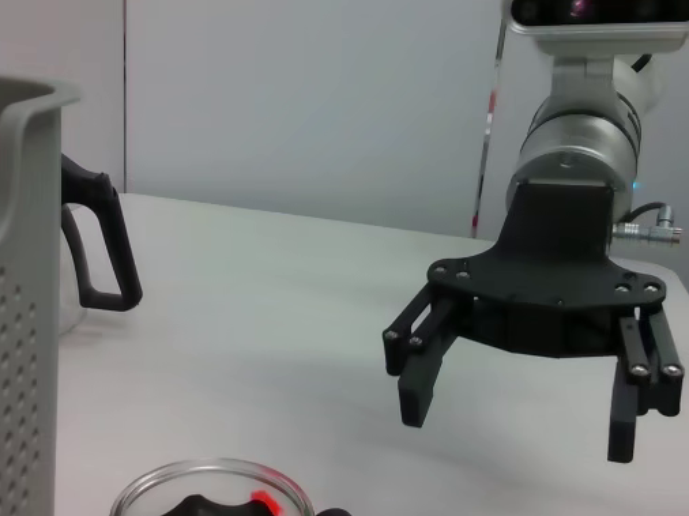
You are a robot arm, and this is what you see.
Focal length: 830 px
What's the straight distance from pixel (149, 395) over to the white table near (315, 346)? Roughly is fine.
127 millimeters.

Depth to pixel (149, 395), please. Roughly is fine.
489 millimeters.

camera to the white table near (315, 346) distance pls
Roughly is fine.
571 millimeters.

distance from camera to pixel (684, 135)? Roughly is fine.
869 millimeters.

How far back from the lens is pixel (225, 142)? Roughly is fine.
925 millimeters.

